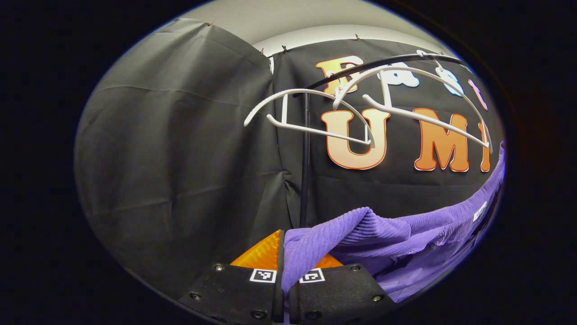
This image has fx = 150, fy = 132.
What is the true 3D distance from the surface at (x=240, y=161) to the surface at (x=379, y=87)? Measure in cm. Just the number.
76.4

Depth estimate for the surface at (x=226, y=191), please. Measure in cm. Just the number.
51.4

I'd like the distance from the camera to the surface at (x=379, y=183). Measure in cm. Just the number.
49.9

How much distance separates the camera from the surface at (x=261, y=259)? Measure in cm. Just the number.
8.3

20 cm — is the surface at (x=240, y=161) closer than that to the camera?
no

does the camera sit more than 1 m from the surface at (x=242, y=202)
no

